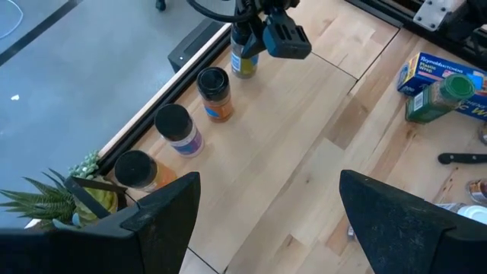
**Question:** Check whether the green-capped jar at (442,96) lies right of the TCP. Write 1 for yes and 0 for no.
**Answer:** 1

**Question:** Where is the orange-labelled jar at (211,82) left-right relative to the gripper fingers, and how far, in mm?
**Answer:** 55 millimetres left.

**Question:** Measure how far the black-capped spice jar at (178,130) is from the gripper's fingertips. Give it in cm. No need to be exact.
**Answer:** 22 centimetres.

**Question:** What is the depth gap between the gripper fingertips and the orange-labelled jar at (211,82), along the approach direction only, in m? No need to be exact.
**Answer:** 0.24 metres.

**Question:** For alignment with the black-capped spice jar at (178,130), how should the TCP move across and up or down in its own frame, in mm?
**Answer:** 93 millimetres left, 39 millimetres down.

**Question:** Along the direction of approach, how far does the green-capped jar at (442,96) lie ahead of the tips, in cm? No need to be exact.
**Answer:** 29 centimetres.

